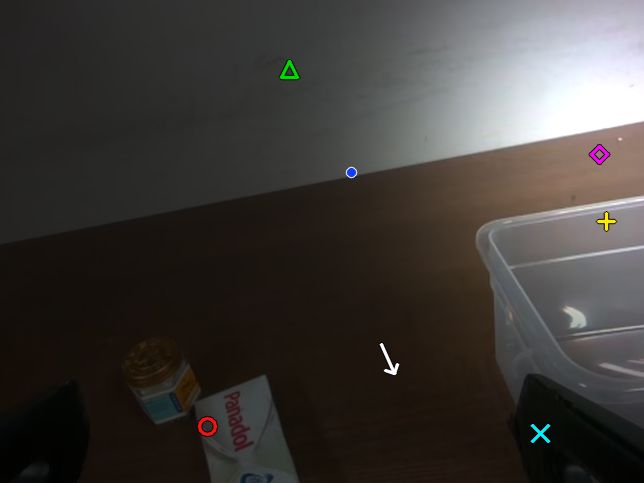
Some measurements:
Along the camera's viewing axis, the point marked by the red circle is 26 centimetres out.
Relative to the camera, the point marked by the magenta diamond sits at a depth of 56 centimetres.
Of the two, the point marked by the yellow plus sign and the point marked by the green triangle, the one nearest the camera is the point marked by the yellow plus sign.
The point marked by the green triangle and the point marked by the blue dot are 17 centimetres apart.
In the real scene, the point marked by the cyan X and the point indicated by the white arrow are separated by 24 centimetres, point to point.
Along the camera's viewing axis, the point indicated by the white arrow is 32 centimetres out.
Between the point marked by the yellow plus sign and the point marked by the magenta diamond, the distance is 35 centimetres.
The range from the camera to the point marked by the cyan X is 9 centimetres.
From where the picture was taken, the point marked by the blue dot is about 64 centimetres away.
